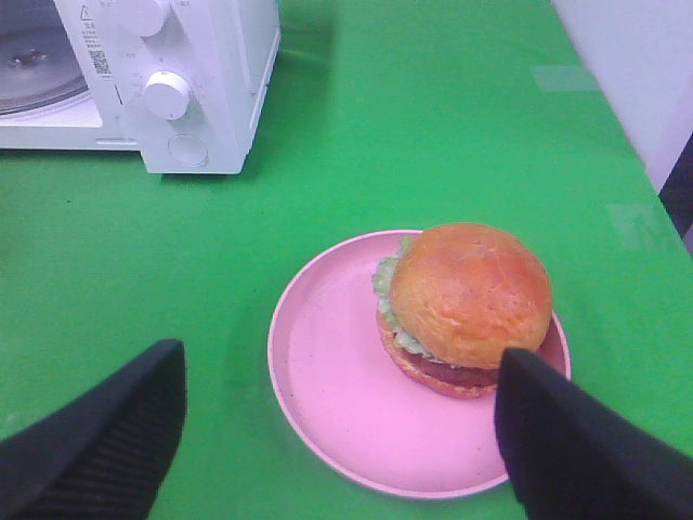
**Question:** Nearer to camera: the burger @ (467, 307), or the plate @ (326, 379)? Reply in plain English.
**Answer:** Out of the burger @ (467, 307) and the plate @ (326, 379), closest to the camera is the burger.

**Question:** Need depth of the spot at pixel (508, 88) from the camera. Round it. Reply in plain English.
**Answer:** In this image, the depth of the spot at pixel (508, 88) is roughly 0.63 m.

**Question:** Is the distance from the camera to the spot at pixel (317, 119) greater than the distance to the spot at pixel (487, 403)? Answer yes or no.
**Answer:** Yes

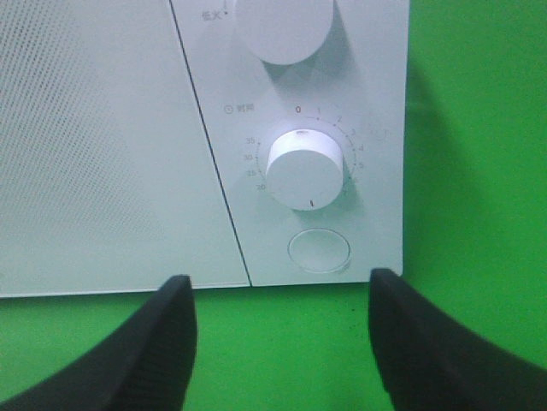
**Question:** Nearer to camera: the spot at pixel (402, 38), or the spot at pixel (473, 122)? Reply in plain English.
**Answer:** Out of the spot at pixel (402, 38) and the spot at pixel (473, 122), closest to the camera is the spot at pixel (402, 38).

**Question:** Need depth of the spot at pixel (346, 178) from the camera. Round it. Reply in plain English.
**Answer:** In this image, the depth of the spot at pixel (346, 178) is roughly 0.21 m.

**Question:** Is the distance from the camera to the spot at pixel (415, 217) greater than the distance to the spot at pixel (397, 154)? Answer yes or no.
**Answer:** Yes

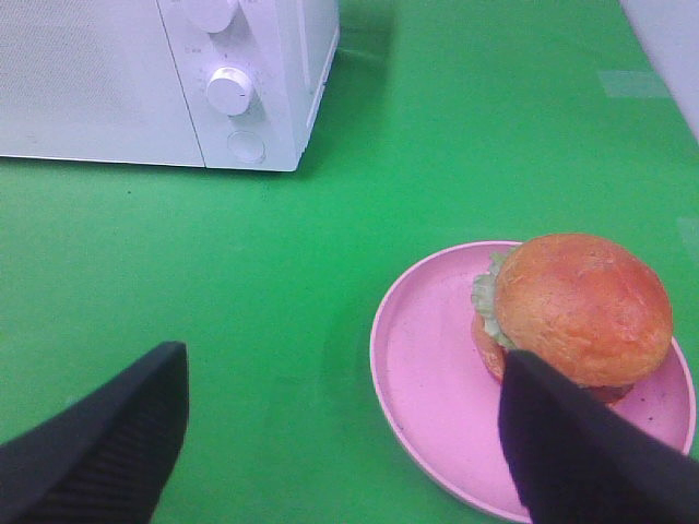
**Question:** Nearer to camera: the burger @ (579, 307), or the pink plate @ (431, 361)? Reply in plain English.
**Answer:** Out of the burger @ (579, 307) and the pink plate @ (431, 361), closest to the camera is the burger.

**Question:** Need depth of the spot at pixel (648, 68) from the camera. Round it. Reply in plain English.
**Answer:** In this image, the depth of the spot at pixel (648, 68) is roughly 0.64 m.

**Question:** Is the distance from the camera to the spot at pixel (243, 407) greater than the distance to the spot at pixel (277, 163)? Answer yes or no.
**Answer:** No

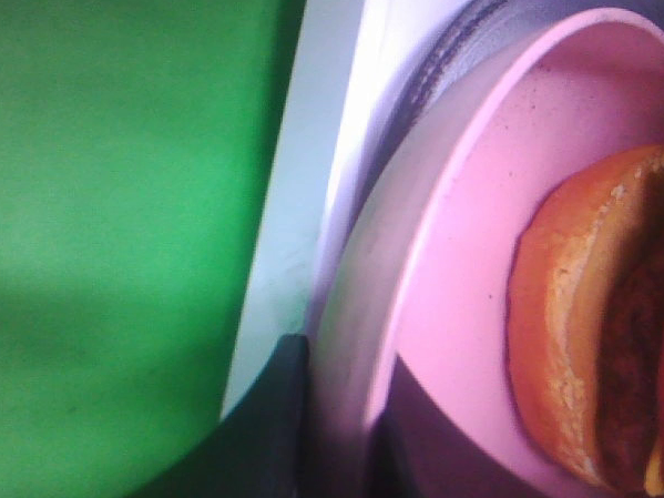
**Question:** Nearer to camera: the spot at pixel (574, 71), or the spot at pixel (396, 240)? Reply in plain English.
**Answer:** Out of the spot at pixel (574, 71) and the spot at pixel (396, 240), closest to the camera is the spot at pixel (396, 240).

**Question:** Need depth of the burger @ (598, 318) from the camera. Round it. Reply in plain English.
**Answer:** In this image, the depth of the burger @ (598, 318) is roughly 0.16 m.

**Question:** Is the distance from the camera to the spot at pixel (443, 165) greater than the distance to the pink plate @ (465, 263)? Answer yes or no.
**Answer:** No

